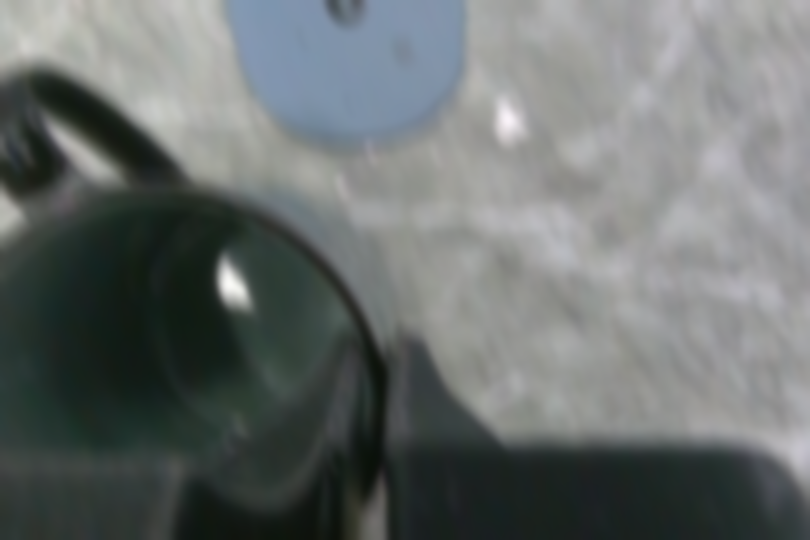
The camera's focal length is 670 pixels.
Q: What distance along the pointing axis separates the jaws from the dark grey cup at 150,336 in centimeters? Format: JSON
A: {"value_cm": 2.2}
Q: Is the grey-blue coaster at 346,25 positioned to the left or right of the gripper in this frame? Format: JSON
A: {"value": "left"}
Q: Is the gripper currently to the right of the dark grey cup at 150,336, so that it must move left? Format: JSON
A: {"value": true}
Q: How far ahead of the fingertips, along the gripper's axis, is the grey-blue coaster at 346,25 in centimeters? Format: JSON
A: {"value_cm": 13.1}
